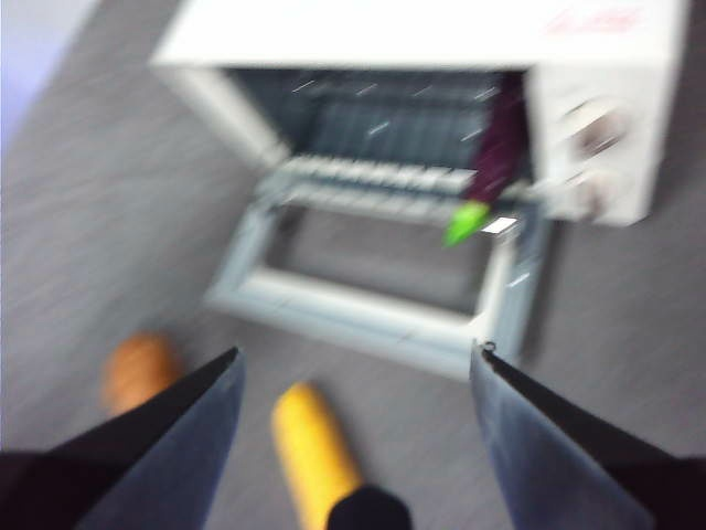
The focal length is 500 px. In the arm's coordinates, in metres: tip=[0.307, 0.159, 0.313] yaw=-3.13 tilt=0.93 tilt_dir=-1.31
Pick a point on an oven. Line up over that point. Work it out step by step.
Oven: at (441, 33)
Going straight down, the gripper lands at: (476, 485)
Offset right in the picture ≈ 0.025 m (as if seen from straight overhead; perspective puts the point's pixel left of the landing spot)
Offset up in the picture ≈ 0.229 m
Picture right, in the arm's axes = (cos(yaw), sin(yaw)) = (cos(-3.13), sin(-3.13)) = (-1.000, -0.012)
Picture up, in the arm's axes = (-sin(yaw), cos(yaw)) = (0.012, -1.000)
Move = offset right * picture right + offset up * picture up = 0.025 * (-1.000, -0.012) + 0.229 * (0.012, -1.000) = (-0.022, -0.229) m
Goal = tip + move = (0.307, 0.159) + (-0.022, -0.229) = (0.285, -0.070) m
Distance to move = sqrt((-0.022)^2 + (-0.229)^2) = 0.230 m
Lined up already (within 0.02 m)? 0.230 >= 0.02, so no
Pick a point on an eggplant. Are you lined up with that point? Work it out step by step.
Eggplant: at (495, 155)
Going straight down, the gripper lands at: (476, 485)
Offset right in the picture ≈ 0.048 m
Offset up in the picture ≈ 0.207 m
Picture right, in the arm's axes = (cos(yaw), sin(yaw)) = (cos(-3.13), sin(-3.13)) = (-1.000, -0.012)
Picture up, in the arm's axes = (-sin(yaw), cos(yaw)) = (0.012, -1.000)
Move = offset right * picture right + offset up * picture up = 0.048 * (-1.000, -0.012) + 0.207 * (0.012, -1.000) = (-0.046, -0.208) m
Goal = tip + move = (0.307, 0.159) + (-0.046, -0.208) = (0.261, -0.049) m
Distance to move = sqrt((-0.046)^2 + (-0.208)^2) = 0.213 m
Lined up (within 0.02 m)? 0.213 >= 0.02, so no
